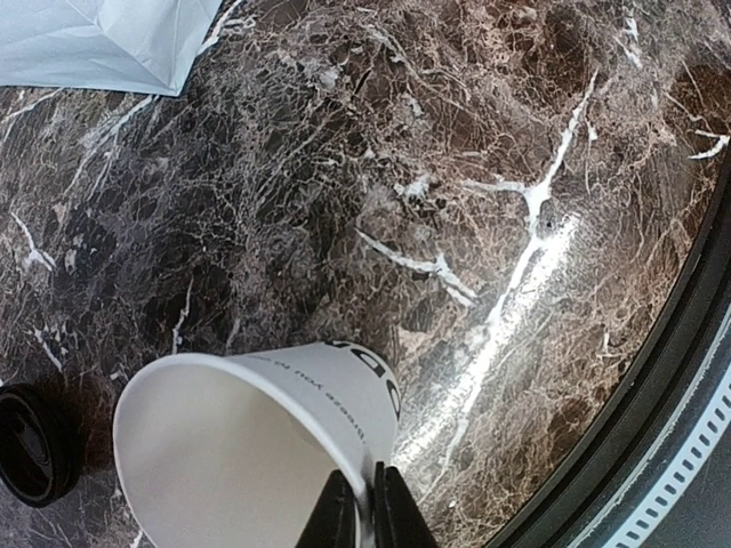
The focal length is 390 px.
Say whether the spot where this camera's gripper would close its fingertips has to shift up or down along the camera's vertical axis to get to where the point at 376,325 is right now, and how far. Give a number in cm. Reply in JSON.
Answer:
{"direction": "up", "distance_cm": 2.8}

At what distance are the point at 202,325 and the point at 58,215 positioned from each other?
0.449 feet

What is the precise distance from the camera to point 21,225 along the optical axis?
0.710ft

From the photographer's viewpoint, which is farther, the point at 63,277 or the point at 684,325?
the point at 63,277

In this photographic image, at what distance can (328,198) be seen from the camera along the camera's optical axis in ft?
0.67

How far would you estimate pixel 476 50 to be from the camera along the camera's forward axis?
19.6cm

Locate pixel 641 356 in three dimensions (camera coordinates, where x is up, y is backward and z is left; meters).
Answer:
(-0.050, -0.194, -0.176)

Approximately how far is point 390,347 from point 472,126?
0.13 metres

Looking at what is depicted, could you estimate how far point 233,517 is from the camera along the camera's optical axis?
12.0 centimetres

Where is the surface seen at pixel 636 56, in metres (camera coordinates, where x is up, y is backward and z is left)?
(0.148, -0.188, -0.190)

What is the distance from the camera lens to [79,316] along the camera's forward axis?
214 mm

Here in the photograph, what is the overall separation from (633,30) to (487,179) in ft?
0.56

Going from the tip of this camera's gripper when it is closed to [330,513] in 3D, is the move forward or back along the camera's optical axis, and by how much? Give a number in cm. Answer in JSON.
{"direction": "back", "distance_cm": 2.2}

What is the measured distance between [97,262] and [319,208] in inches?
5.81

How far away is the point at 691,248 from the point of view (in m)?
0.19

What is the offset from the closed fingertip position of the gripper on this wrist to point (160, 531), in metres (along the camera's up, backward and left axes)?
(-0.029, -0.005, 0.066)

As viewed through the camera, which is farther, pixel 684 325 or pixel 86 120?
pixel 86 120

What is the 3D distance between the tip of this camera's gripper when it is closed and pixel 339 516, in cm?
2.4

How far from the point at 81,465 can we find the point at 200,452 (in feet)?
0.61

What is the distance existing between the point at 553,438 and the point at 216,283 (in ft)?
0.71

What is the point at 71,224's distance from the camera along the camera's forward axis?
0.699ft

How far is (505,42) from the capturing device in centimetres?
19.4

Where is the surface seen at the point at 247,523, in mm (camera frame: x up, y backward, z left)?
(-91, -121, 40)

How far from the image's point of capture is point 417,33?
0.648ft
